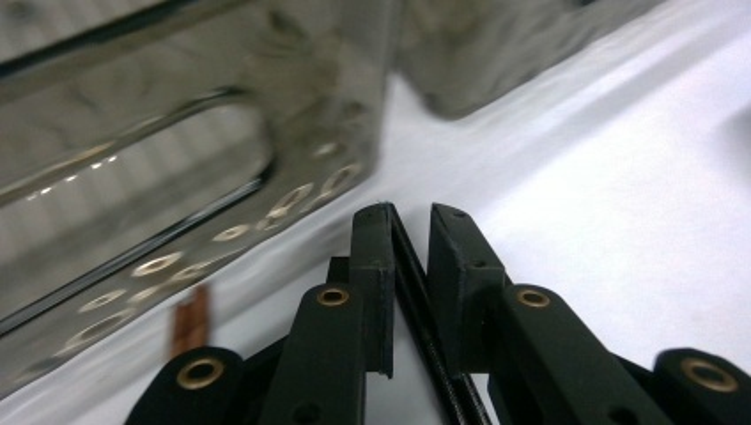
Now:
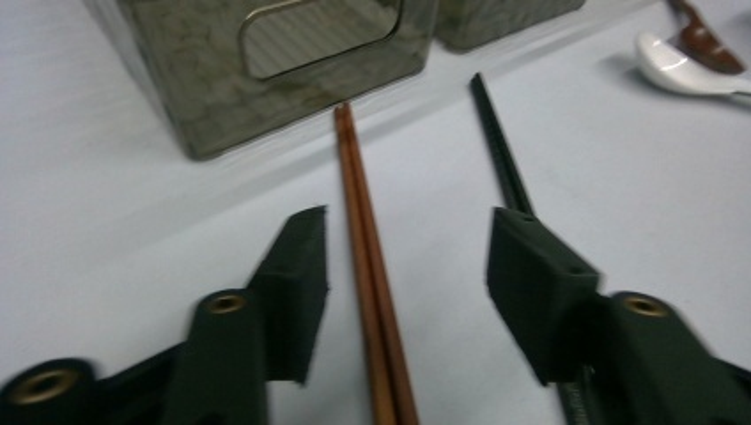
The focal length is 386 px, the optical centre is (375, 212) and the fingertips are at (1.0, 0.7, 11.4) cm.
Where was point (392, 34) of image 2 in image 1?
[266, 176]
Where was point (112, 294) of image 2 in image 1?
out of view
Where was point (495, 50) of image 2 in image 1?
[524, 104]
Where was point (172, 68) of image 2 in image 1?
out of view
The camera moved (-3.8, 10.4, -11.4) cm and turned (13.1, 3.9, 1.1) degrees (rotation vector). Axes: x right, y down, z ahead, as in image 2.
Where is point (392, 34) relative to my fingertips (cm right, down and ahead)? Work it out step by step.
Same point in image 1: (266, 176)
Lens distortion: small
Without the rotation = (266, 176) rotated by (-13.1, -3.9, -1.1) degrees = (236, 267)
Shift in y = 267 - 34 = 233 px
Pixels from centre = 267 - 212 = 55 px
Depth = (focal length × move down - pixels from centre × move ahead) / shift = (386 × 10.4 - 55 × (-11.4)) / 233 = (4014.4 - (-627)) / 233 = 4641.4 / 233 = 19.9 cm
Right of the camera = (x - centre x) × depth / focal length = (392 - 375) × 19.9 / 386 = 0.9 cm
Down from the camera = (y - centre y) × depth / focal length = (34 - 212) × 19.9 / 386 = -9.2 cm
Offset = (right, down, depth) - fingertips = (0.9, -9.2, 19.9) - (1.0, 0.7, 11.4) = (-0.1, -9.9, 8.5) cm
Between the fingers? no
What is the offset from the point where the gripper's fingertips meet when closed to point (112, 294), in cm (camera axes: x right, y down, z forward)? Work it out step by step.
Same point in image 1: out of view, so can't triangulate
Estimated depth ≈ 14.2 cm
Right of the camera ≈ -9.8 cm
Down from the camera ≈ 3.1 cm
Offset = (right, down, depth) - fingertips = (-9.8, 3.1, 14.2) - (1.0, 0.7, 11.4) = (-10.8, 2.4, 2.8) cm
Between the fingers? no
